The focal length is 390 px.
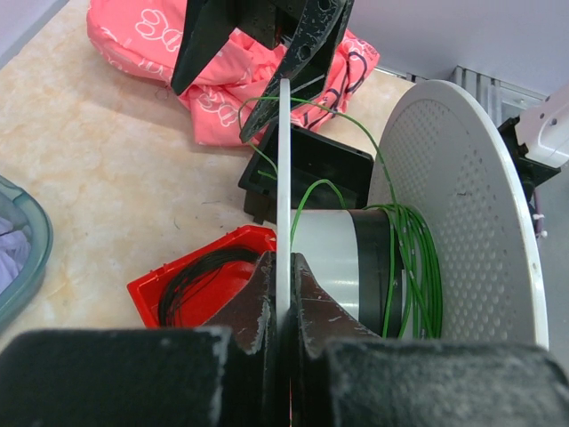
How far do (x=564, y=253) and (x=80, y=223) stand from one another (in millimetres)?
695

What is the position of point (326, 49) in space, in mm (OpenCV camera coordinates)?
(29, -112, 261)

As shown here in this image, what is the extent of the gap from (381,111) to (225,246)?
39.6 centimetres

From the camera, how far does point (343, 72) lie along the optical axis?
1.868 feet

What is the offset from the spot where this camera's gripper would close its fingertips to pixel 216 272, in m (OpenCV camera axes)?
(-0.081, 0.050, 0.306)

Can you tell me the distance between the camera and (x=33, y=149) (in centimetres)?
51.7

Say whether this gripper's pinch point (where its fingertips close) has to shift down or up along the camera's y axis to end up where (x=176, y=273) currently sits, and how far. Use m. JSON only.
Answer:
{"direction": "down", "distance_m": 0.043}

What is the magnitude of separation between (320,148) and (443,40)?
0.394m

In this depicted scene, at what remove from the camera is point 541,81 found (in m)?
0.725

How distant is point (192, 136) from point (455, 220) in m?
0.493

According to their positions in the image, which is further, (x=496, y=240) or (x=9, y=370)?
(x=496, y=240)

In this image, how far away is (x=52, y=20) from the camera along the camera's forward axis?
63.8cm

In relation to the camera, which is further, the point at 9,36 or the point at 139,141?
the point at 9,36

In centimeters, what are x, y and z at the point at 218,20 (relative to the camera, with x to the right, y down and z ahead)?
(-5.0, -14.5, 28.6)

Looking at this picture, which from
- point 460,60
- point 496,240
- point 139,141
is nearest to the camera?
point 496,240

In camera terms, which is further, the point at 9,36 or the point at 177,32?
the point at 9,36

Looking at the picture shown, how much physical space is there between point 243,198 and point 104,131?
22.4 centimetres

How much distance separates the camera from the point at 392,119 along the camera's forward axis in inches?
7.91

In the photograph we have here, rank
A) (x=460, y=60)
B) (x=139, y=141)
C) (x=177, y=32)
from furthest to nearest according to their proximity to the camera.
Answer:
1. (x=460, y=60)
2. (x=139, y=141)
3. (x=177, y=32)

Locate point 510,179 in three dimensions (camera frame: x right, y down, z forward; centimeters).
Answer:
(6.2, -0.9, 10.5)

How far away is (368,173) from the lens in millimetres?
527

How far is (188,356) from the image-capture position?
0.107ft

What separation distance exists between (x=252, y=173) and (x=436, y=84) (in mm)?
331

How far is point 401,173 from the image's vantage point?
7.39 inches

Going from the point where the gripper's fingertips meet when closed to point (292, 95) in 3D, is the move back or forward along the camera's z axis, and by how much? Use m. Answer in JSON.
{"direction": "forward", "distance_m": 0.153}

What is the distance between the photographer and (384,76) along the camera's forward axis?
2.324 feet

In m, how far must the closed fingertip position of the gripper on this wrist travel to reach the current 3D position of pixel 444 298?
0.061
